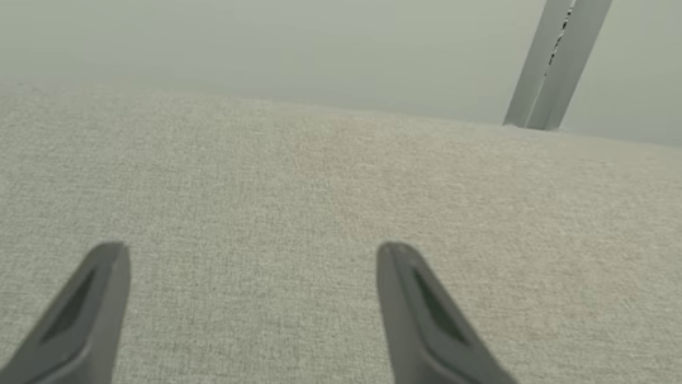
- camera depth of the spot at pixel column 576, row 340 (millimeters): 280
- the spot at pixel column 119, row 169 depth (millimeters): 338
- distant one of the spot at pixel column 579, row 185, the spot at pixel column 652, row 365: spot at pixel column 579, row 185
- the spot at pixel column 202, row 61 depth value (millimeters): 770
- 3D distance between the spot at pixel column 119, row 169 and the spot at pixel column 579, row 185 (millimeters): 283
